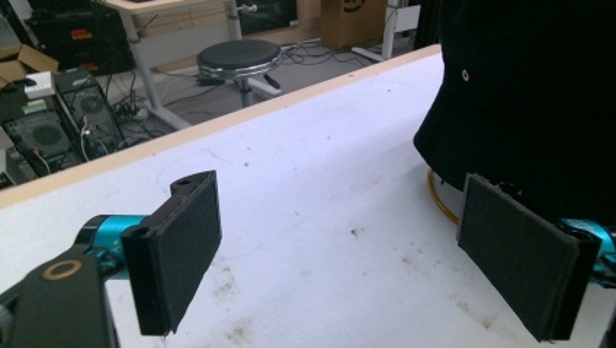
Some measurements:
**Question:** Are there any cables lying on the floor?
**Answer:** Yes, in the background

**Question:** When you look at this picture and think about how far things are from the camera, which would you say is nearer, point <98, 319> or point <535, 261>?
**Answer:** Point <98, 319> sits closer.

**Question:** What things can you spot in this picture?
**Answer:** Gripper jaws, black hat, white table, stool, computers, cables, boxes

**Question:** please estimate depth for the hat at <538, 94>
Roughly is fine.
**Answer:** 21 cm or so.

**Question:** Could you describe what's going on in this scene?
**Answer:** Two dark gripper pads reach over a scuffed white tabletop, with a black fabric hat at the right. Beyond the table's wooden edge is a cluttered room with a round stool, computer towers, cardboard boxes and cables strewn across the floor.

